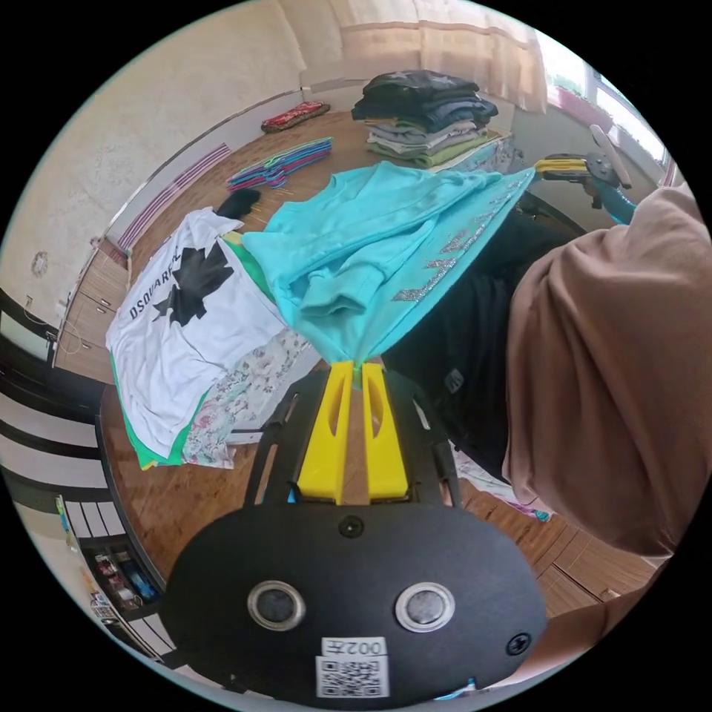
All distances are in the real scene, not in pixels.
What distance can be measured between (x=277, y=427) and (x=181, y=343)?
0.454 meters

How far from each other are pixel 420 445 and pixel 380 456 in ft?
0.052

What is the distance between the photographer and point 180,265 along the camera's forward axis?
463 millimetres

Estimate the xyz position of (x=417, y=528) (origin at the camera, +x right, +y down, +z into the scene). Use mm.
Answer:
(16, 44, 44)

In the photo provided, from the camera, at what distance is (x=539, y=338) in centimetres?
16.9

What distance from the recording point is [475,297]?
9.90 inches

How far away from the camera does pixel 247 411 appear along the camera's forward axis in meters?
0.628

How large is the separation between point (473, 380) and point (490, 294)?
0.426 feet

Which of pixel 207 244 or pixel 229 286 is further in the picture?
pixel 207 244

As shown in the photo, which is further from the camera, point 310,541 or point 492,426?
point 492,426

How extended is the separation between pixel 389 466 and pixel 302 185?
0.860 m

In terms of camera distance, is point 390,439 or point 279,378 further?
point 279,378

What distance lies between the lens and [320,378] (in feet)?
0.351

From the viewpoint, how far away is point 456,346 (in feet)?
0.763

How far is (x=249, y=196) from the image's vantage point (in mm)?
559

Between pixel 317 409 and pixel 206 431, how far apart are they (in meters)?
0.649

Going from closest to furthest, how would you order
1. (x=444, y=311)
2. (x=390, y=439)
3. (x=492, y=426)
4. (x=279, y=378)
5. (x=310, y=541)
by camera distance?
(x=310, y=541) → (x=390, y=439) → (x=492, y=426) → (x=444, y=311) → (x=279, y=378)

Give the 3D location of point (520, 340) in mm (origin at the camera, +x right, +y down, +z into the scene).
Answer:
(181, -24, 195)

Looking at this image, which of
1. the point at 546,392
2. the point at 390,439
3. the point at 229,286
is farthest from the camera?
the point at 229,286

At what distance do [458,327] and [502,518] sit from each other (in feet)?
3.071

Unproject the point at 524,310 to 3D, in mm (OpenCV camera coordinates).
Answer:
(196, -61, 199)

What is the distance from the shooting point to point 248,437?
2.691ft

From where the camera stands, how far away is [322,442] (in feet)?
0.248
